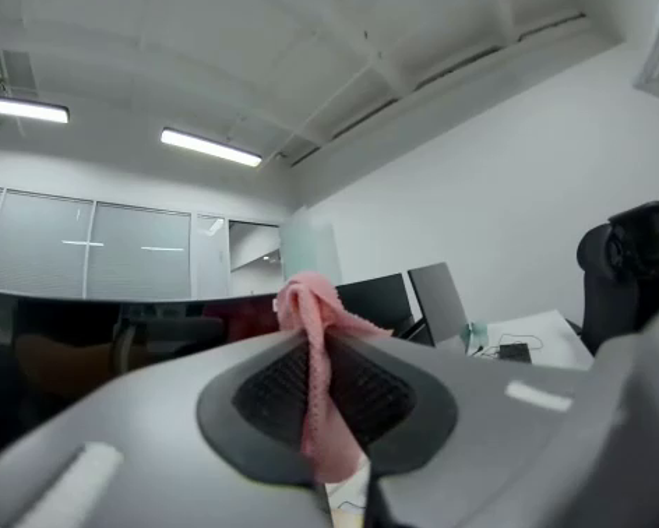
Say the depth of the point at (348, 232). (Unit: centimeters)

271.7

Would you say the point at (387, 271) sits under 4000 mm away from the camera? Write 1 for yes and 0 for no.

1

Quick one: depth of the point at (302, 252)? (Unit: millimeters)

2802

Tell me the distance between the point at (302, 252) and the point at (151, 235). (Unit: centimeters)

187.0

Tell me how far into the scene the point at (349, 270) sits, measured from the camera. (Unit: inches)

107.2

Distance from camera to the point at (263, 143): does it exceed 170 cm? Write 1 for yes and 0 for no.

1

